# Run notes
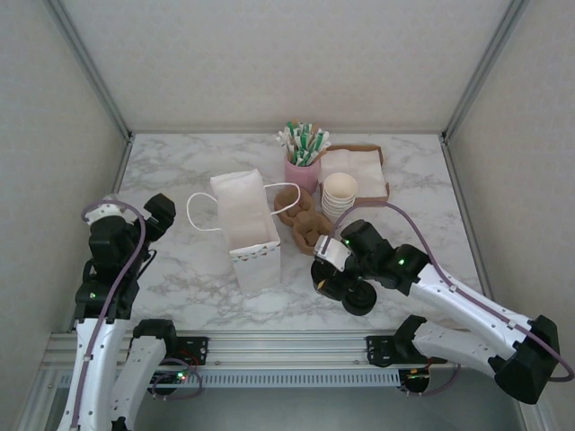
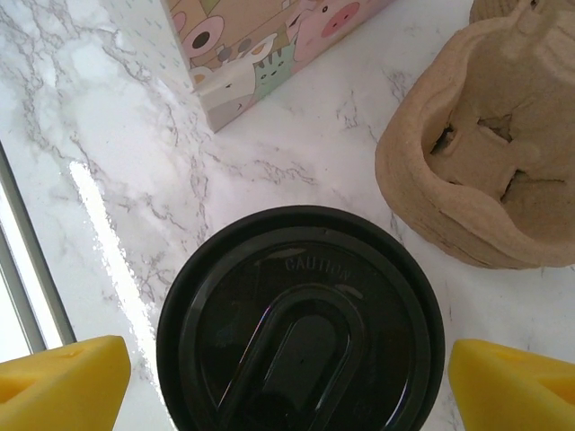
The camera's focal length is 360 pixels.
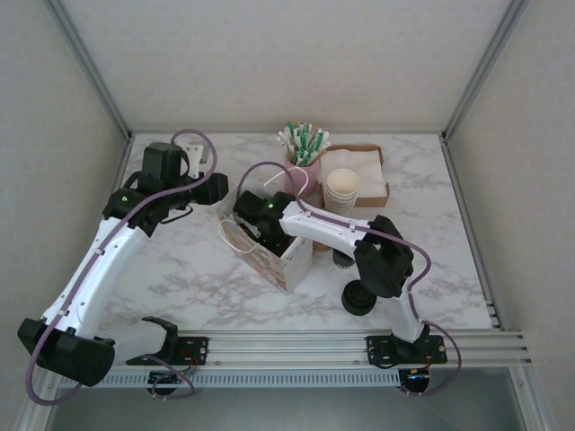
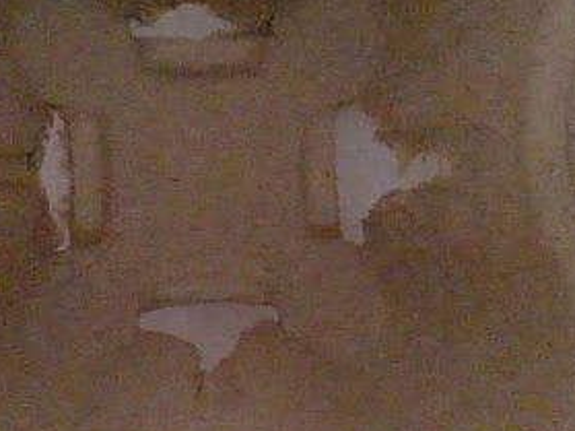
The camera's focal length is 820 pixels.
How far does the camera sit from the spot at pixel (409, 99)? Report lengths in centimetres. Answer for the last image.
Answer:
11.8cm.
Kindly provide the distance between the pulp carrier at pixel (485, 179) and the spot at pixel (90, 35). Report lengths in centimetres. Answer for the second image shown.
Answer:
27.0cm.
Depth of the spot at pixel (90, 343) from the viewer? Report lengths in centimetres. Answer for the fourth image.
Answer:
11.4cm.
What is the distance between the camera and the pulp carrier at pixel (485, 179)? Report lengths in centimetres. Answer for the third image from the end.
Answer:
19.5cm.
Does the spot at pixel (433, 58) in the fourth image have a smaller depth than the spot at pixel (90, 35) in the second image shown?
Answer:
Yep.
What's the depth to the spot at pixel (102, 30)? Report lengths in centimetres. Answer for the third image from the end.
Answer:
24.2cm.
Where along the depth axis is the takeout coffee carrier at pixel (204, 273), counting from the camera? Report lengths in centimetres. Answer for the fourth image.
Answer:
12.4cm.
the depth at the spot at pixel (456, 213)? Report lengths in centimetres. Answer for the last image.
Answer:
10.8cm.
